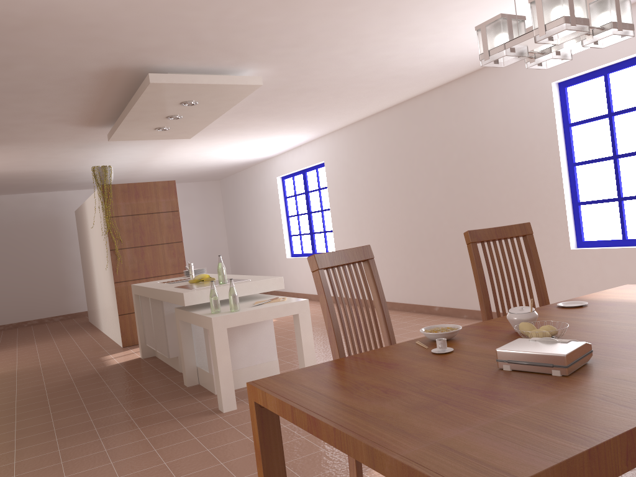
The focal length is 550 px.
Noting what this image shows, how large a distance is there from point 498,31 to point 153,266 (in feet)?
19.7

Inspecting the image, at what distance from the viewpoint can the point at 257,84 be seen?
444 centimetres

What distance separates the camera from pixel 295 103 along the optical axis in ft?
19.1

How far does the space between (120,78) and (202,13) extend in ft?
4.39

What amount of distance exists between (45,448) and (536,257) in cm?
309

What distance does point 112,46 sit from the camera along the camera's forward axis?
11.8ft

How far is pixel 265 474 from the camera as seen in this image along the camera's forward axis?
5.03 ft

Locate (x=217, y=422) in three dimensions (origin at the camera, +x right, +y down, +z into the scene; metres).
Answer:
(-0.64, 1.17, 3.51)

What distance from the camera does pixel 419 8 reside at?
11.8 ft

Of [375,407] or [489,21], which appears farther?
[489,21]

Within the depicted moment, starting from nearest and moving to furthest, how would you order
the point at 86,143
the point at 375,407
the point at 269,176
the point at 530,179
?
the point at 375,407, the point at 530,179, the point at 86,143, the point at 269,176

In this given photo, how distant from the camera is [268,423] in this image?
1544mm

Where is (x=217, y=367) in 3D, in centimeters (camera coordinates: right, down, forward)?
(-68, 87, 370)

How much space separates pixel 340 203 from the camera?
7.92 metres

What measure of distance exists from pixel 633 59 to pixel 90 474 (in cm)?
460

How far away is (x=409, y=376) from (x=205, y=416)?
2588 millimetres

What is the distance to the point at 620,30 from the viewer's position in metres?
1.52

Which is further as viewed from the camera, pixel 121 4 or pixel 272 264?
pixel 272 264

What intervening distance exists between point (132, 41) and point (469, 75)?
3349mm

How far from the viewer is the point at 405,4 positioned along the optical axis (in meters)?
3.50

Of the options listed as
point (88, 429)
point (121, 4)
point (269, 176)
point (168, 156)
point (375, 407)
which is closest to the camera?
point (375, 407)

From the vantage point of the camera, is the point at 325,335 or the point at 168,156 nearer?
the point at 325,335

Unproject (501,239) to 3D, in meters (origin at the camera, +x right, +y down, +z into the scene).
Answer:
(0.81, 0.00, 2.44)
